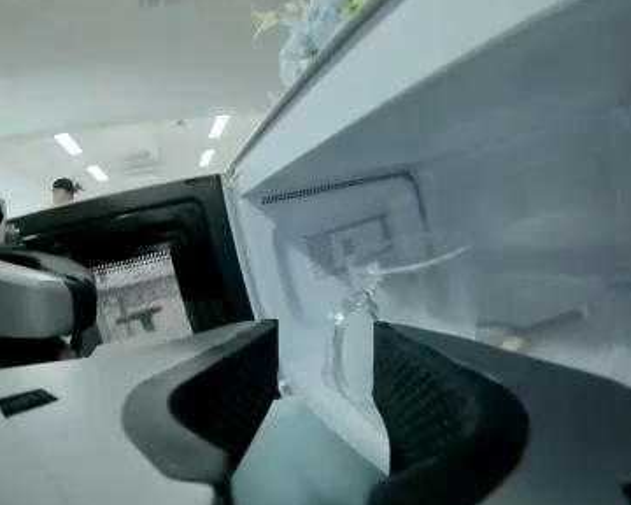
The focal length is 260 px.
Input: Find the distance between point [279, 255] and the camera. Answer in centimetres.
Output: About 27.4 centimetres.
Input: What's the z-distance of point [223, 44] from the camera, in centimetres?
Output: About 209.5 centimetres.
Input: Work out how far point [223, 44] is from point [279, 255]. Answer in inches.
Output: About 114.6 inches.
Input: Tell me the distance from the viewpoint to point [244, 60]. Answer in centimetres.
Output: About 227.1 centimetres.
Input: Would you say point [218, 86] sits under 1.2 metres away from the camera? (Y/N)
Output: N.
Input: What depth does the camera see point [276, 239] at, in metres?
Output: About 0.268 metres.
